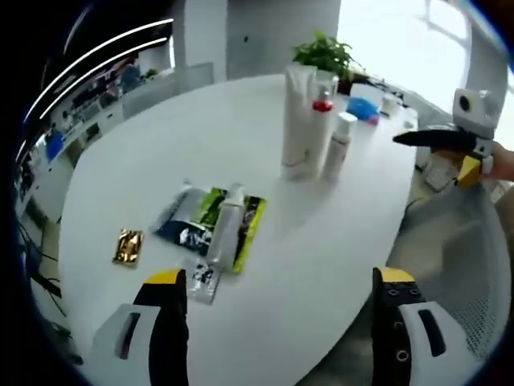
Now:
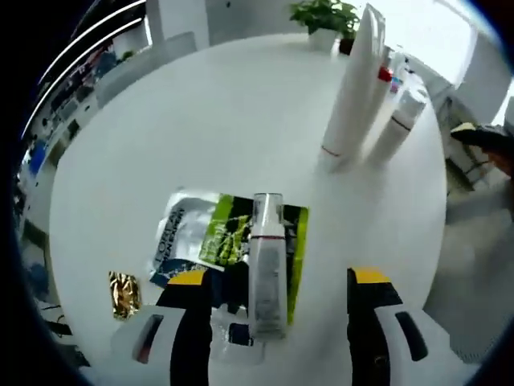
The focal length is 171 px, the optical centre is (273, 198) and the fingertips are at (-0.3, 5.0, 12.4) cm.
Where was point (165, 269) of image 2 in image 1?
[167, 226]
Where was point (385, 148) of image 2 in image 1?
[331, 161]
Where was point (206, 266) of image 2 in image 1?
[193, 226]
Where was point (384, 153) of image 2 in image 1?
[331, 166]
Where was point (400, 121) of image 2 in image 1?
[336, 138]
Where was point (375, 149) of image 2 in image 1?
[325, 163]
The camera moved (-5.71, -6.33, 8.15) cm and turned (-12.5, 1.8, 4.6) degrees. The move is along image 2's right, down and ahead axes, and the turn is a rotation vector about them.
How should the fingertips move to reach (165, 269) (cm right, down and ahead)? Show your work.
In image 1: (167, 226)
Lens distortion: too large to triangulate
Estimated depth ~ 13.7 cm
Right of the camera ~ -11.0 cm
Down from the camera ~ 7.3 cm
From the fingertips = (right, down, depth) - fingertips = (-11.0, 7.3, 13.7) - (-0.3, 5.0, 12.4) = (-10.7, 2.3, 1.3) cm
Between the fingers? no
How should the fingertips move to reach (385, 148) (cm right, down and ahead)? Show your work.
In image 1: (331, 161)
Lens distortion: too large to triangulate
Estimated depth ~ 16.8 cm
Right of the camera ~ 13.6 cm
Down from the camera ~ -6.0 cm
From the fingertips = (right, down, depth) - fingertips = (13.6, -6.0, 16.8) - (-0.3, 5.0, 12.4) = (13.9, -11.0, 4.4) cm
Between the fingers? no
